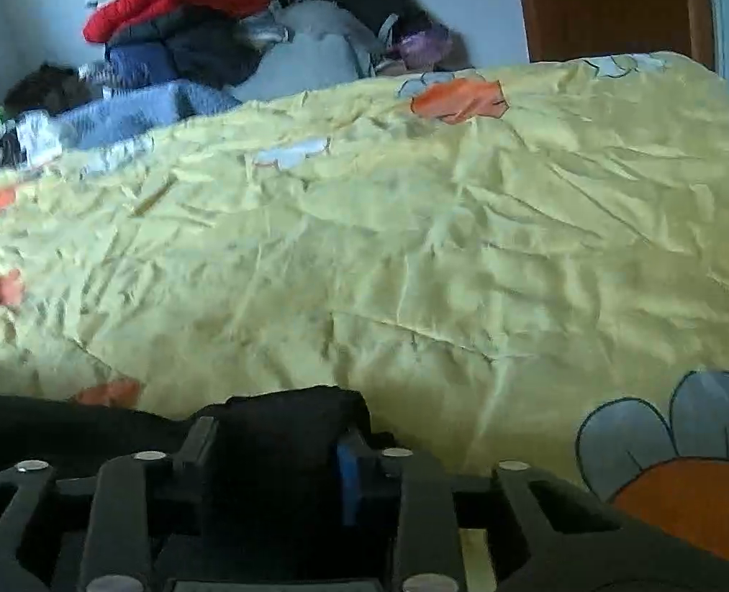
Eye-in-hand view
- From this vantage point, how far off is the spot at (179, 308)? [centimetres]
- Maybe 26.8 cm.
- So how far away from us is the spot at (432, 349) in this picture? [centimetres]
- Depth: 20.6 cm.
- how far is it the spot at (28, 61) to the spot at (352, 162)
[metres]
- Somewhere around 3.024 m.
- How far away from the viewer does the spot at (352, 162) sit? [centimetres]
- About 37.6 cm from the camera.
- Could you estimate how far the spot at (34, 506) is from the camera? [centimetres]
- The camera is 6.5 cm from the spot at (34, 506).
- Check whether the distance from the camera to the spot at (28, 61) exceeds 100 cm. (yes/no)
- Yes
